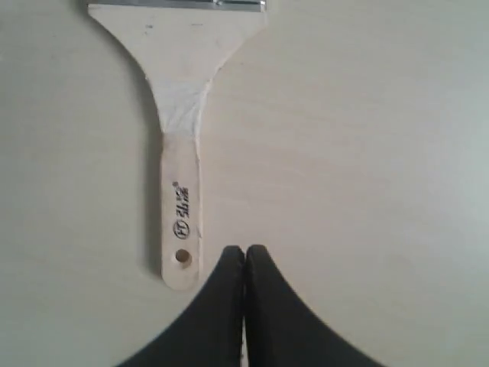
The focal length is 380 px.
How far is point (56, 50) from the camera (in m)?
0.21
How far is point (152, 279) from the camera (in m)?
0.25
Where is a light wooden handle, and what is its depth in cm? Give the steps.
Location: (180, 164)
Edges: (181, 133), (181, 289)
Apparent span = 289 - 133 = 156 px
Real span ≈ 9.9 cm
Distance from the camera = focal length × real span / apparent span = 380 × 9.9 / 156 = 24.1 cm
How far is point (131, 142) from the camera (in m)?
0.23
